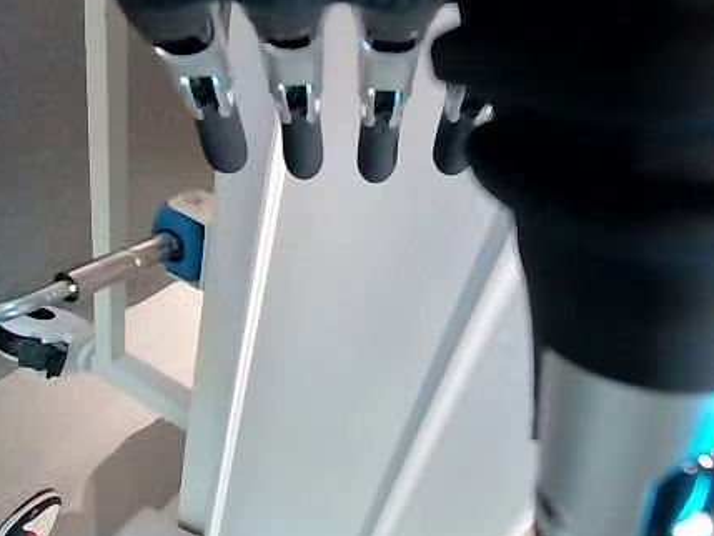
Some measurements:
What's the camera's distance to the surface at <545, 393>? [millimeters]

65

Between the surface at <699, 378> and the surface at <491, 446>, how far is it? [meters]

0.16

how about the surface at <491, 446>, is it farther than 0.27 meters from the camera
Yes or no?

No

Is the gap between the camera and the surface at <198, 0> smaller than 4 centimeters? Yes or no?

No

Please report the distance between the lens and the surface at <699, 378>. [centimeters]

5

